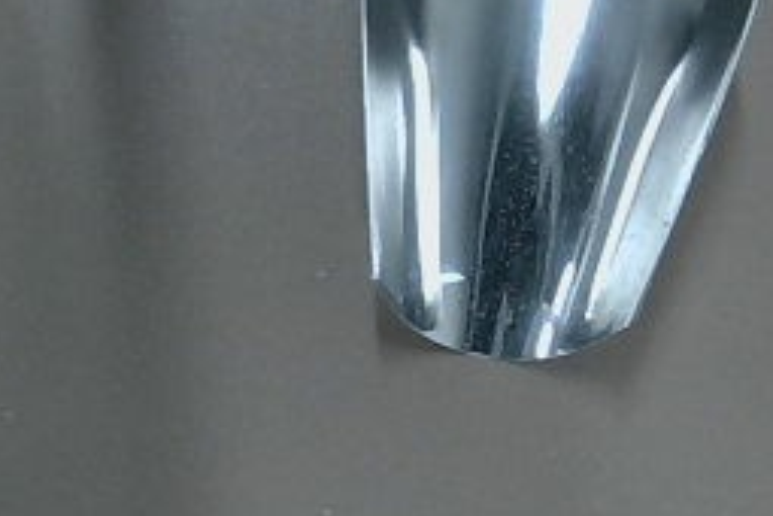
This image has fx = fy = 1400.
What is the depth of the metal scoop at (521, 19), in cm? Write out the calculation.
Physical size ≈ 9.6 cm
Opposite edges: (362, 19), (753, 19)
Size in the image = 753 - 362 = 391 px
Distance from the camera = focal length × physical size / size in the image = 1400 × 9.6 / 391 = 34.4 cm
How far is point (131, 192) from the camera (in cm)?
38.4
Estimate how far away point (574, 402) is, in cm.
37.6
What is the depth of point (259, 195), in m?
0.383
